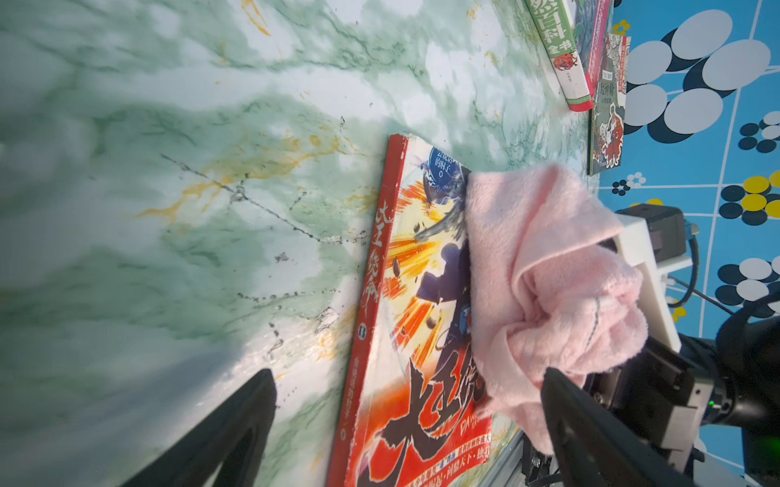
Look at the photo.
sideways offset of the pink cloth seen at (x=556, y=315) from fingertips ... right: 8 cm
axial distance tip to the pink cloth ... 5 cm
